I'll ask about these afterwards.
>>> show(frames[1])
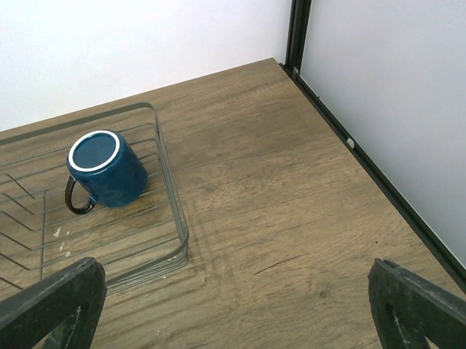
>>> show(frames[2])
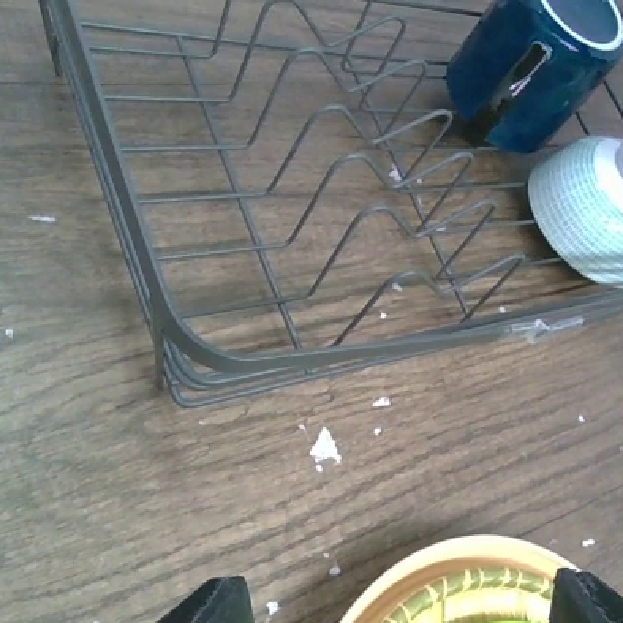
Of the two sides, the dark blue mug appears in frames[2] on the right.
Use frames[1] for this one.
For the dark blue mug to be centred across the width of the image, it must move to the right.
